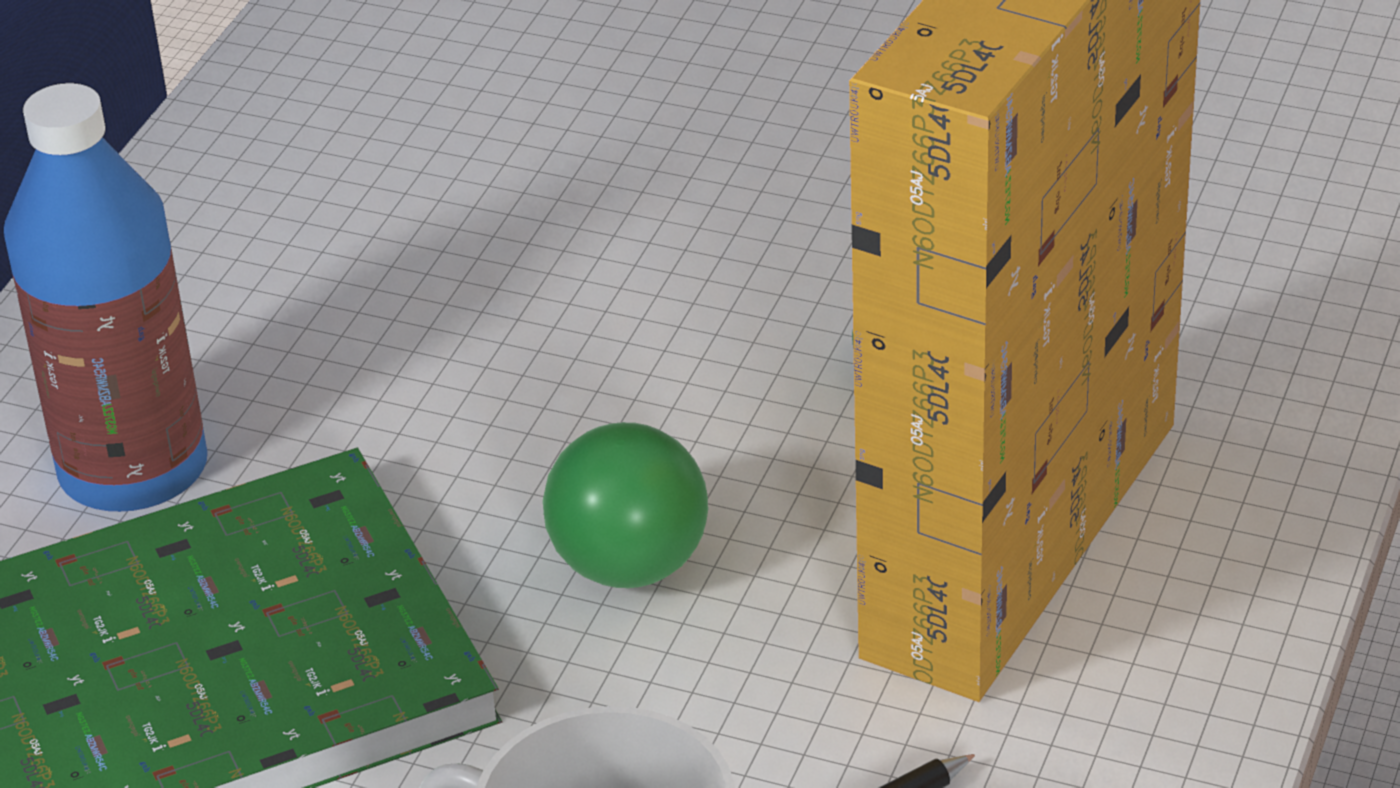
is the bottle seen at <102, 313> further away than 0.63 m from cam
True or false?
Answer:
True.
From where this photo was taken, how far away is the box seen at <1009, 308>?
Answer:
About 1.22 m.
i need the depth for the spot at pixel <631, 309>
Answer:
The spot at pixel <631, 309> sits about 1.52 m away.
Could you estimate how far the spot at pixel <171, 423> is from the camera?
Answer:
It's roughly 1.41 m from the lens.
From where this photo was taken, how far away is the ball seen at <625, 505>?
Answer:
Estimated at 1.34 m.
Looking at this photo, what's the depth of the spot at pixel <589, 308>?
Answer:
It's 1.52 m away.
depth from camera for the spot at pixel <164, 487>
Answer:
The depth is 1.43 m.
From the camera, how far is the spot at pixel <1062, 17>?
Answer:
Estimated at 1.19 m.
